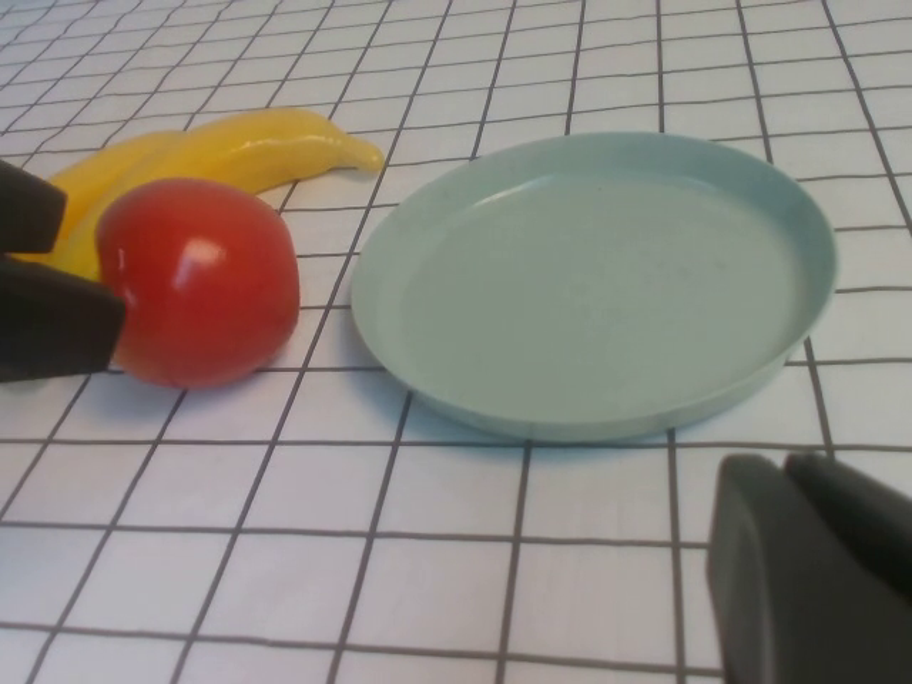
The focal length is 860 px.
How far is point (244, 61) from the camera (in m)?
0.641
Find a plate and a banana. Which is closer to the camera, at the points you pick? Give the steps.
Plate: at (600, 285), depth ≈ 36.2 cm
Banana: at (258, 150), depth ≈ 44.4 cm
Compare the depths: 36.2 < 44.4
Closer: plate
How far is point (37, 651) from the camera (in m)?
0.281
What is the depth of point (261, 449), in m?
0.332
